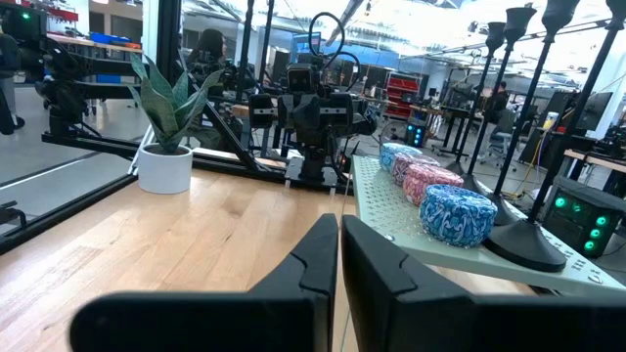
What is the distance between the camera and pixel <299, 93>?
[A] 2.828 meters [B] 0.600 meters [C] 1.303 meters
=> [B] 0.600 meters
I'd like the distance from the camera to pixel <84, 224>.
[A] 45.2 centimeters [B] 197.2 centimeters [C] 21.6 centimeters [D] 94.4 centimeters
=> [A] 45.2 centimeters
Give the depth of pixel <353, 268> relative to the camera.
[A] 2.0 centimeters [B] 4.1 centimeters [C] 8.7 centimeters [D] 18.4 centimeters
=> [C] 8.7 centimeters
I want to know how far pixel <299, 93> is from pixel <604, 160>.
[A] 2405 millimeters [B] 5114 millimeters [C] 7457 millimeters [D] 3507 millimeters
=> [D] 3507 millimeters
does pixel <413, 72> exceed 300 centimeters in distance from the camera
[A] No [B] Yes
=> [B] Yes
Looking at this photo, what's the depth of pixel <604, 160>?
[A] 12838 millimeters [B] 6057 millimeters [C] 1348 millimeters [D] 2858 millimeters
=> [D] 2858 millimeters
